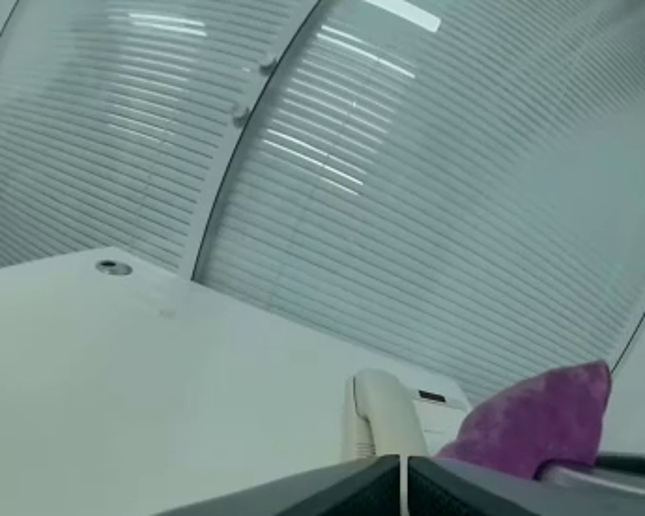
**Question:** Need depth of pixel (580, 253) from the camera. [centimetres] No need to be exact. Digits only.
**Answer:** 48

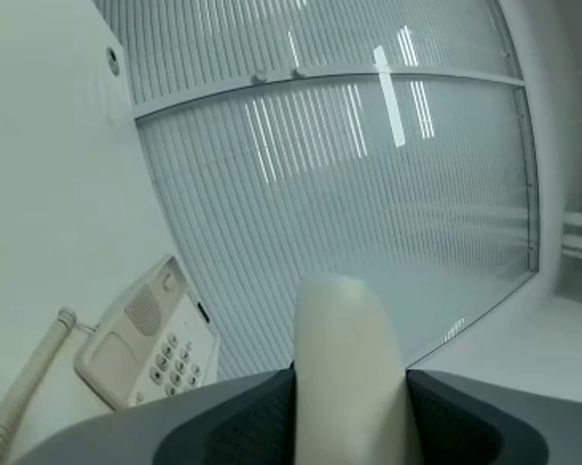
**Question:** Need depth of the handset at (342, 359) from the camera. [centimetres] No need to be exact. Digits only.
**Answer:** 9

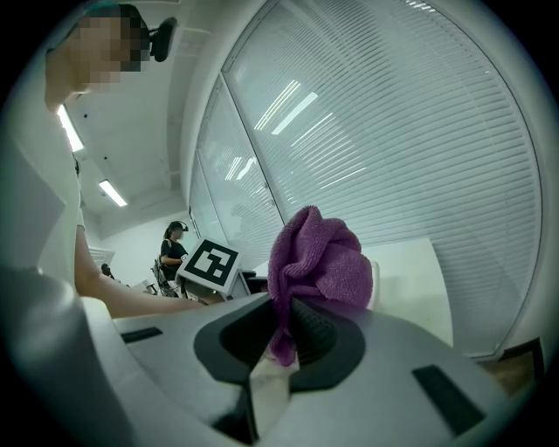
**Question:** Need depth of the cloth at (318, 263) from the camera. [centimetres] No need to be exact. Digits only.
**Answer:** 10

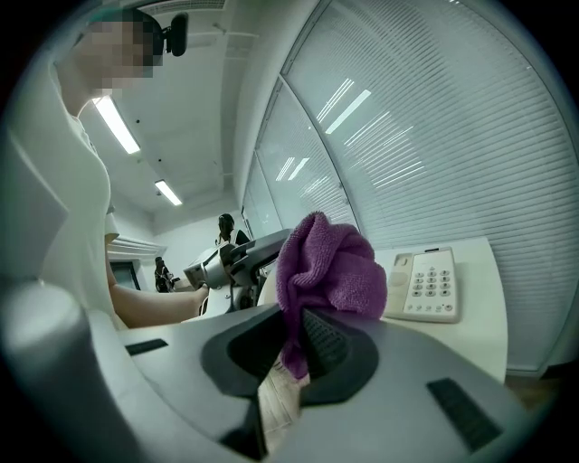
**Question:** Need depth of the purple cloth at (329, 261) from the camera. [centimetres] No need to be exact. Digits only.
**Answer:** 9

